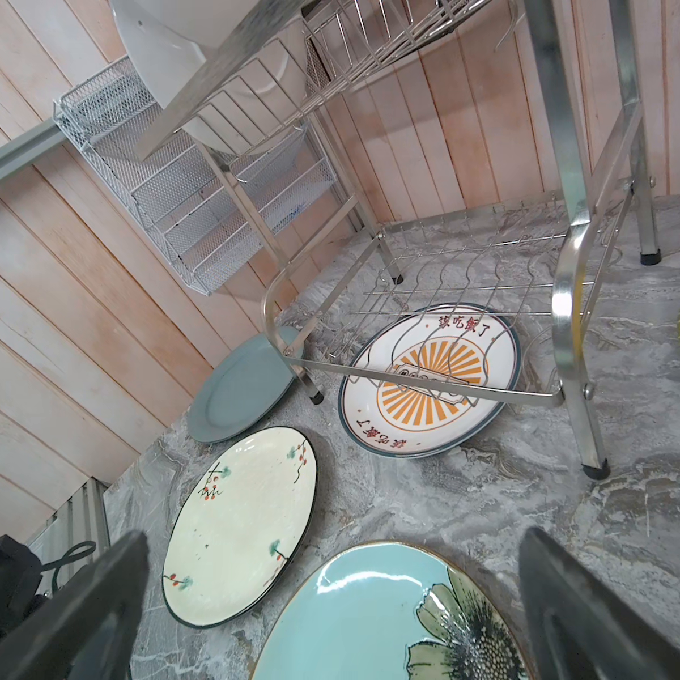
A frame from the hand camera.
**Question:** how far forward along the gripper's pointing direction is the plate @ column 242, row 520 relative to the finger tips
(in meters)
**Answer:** 0.23 meters.

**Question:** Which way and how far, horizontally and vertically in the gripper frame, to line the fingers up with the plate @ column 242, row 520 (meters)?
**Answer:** 0.11 meters to the left / 0.27 meters down.

